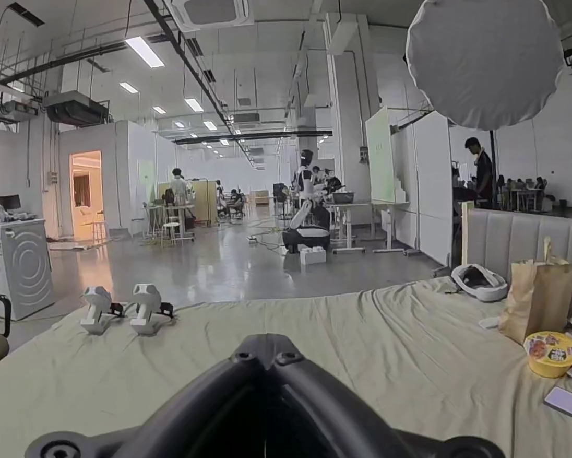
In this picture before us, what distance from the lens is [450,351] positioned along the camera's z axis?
2.498 ft

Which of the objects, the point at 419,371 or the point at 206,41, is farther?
the point at 206,41

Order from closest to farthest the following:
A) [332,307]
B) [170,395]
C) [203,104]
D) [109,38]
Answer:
[170,395] → [332,307] → [109,38] → [203,104]

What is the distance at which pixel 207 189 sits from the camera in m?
7.229

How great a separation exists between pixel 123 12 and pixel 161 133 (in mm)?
3552

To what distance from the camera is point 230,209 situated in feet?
24.197

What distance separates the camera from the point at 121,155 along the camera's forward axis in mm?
6462

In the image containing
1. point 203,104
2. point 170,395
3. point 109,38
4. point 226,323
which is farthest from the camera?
point 203,104

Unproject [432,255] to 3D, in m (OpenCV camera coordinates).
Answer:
(1.808, 0.345, 3.393)

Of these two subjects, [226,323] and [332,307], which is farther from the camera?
[332,307]

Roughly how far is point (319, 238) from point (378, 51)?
5.204 metres

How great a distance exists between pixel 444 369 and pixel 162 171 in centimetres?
789.6

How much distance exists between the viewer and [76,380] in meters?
0.626

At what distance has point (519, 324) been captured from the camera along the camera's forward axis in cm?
69.5

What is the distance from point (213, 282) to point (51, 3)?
6.290m

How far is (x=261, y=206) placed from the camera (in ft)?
24.831

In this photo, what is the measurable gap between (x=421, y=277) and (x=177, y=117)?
23.591 ft

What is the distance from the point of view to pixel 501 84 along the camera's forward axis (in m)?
1.096

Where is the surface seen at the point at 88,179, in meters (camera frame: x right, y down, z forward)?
(-5.129, -1.236, 6.515)

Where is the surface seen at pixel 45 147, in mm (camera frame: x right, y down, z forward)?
(-5975, -1963, 5555)

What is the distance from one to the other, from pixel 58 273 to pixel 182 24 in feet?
12.836

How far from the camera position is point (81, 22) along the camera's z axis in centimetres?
426.7

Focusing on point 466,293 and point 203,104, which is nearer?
point 466,293
